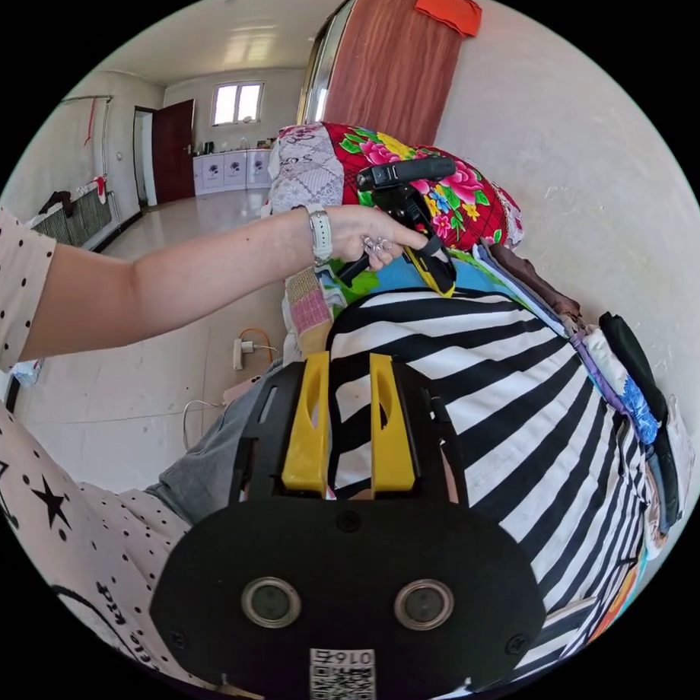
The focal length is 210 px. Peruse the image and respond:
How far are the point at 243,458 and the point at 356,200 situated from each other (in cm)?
56.2

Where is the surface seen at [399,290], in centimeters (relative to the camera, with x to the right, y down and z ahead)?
(8.8, -10.6, 36.7)

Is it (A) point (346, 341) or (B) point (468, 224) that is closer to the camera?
(A) point (346, 341)

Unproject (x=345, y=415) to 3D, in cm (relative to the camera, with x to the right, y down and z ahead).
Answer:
(-0.5, 6.9, 21.9)

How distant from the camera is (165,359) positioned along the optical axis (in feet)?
2.821

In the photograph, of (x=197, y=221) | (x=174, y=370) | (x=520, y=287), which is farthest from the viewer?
(x=197, y=221)

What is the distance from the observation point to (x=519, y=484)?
0.537ft

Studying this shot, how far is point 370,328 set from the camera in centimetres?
28.9

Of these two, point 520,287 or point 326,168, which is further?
point 520,287

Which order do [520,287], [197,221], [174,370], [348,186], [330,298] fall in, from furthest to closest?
[197,221] > [174,370] > [520,287] > [348,186] > [330,298]

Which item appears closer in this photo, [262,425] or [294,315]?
[262,425]

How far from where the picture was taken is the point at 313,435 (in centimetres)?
7.1

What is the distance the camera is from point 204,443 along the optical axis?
0.347m

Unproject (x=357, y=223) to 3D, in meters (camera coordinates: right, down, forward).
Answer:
(0.008, -0.148, 0.226)

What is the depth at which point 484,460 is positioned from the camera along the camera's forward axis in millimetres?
184

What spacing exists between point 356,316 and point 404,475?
0.851 ft

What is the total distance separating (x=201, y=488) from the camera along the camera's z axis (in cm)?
24.2

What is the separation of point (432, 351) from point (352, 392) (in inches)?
4.85

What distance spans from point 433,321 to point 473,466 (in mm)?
221

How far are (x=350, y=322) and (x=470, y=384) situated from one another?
0.182m

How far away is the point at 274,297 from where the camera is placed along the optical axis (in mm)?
1283

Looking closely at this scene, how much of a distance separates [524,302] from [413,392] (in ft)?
2.257

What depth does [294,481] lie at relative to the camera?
5.8cm
